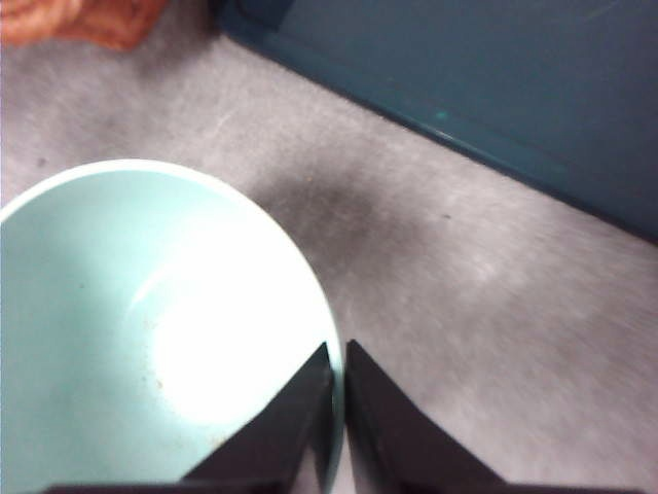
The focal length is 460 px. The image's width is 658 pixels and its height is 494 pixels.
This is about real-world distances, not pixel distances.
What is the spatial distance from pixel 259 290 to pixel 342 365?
62mm

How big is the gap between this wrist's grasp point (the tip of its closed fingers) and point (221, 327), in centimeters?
6.0

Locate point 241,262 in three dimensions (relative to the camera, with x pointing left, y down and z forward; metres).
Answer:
(0.033, 0.006, 0.159)

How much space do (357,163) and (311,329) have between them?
79 millimetres

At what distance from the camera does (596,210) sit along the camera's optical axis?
0.17 metres

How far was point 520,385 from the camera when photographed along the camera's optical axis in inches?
6.56

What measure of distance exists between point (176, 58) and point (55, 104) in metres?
0.07

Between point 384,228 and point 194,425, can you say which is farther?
point 384,228

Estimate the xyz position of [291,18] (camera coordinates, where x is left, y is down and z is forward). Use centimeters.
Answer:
(2.1, -10.3, 21.1)

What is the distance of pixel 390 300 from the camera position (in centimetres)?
18.2

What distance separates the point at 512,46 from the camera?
0.609ft

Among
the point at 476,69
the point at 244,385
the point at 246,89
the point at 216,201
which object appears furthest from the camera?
the point at 246,89

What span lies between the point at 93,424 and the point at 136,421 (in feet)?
0.04

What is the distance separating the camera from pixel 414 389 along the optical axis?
0.17 m

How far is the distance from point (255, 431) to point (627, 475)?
0.14m

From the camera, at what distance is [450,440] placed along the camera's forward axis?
76 millimetres

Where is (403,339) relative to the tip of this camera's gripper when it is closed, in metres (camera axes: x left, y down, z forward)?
(-0.025, 0.006, 0.055)

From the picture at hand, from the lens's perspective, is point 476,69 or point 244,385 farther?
point 476,69

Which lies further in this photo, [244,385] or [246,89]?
[246,89]

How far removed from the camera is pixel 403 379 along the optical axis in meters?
0.18

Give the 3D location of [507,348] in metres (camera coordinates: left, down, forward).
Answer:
(-0.062, 0.038, 0.170)

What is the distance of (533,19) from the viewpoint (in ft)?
0.61

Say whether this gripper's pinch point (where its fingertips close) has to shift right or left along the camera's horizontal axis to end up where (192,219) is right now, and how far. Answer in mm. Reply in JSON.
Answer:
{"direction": "left", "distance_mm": 46}

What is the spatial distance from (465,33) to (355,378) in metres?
0.15

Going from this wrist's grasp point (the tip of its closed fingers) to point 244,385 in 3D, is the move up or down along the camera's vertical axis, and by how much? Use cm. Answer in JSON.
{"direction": "down", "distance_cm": 1.9}

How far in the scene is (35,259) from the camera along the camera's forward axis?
0.14m

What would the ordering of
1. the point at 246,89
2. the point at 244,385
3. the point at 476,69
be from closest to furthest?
the point at 244,385, the point at 476,69, the point at 246,89
